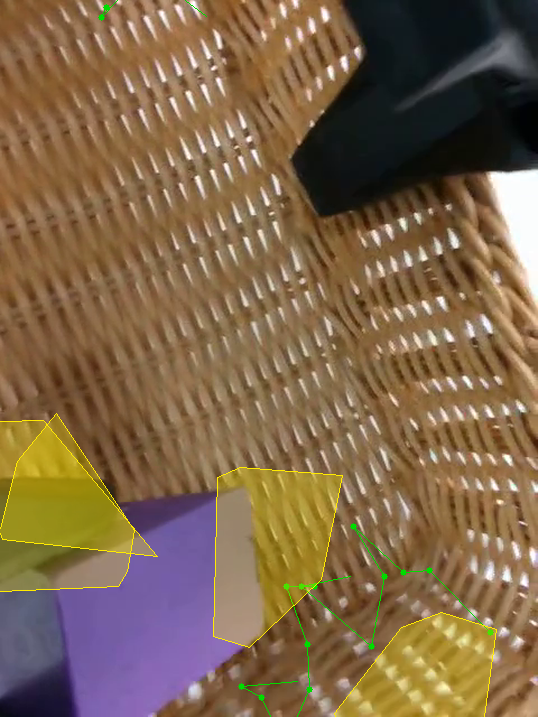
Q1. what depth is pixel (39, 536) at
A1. The camera is 8.9 centimeters from pixel (39, 536).

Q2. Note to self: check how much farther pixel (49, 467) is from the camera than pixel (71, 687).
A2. It's 11.7 centimeters farther away.

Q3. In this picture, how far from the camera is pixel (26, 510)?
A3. The camera is 8.6 centimeters from pixel (26, 510).

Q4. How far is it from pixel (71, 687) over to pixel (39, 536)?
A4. It's about 3.1 centimeters.

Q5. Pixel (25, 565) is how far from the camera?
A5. Its depth is about 8.6 centimeters.

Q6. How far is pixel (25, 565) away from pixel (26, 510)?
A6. The distance is about 0.7 centimeters.

